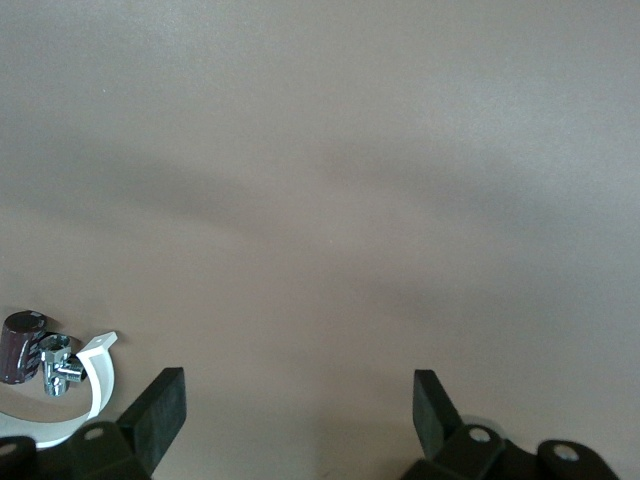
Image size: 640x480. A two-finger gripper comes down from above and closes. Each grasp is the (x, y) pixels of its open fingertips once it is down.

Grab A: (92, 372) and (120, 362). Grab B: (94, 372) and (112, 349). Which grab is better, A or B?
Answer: A

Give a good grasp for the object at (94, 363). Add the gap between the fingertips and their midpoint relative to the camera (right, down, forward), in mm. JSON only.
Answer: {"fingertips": [[71, 356], [136, 374]], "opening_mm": 60, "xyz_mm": [-205, 114, 360]}

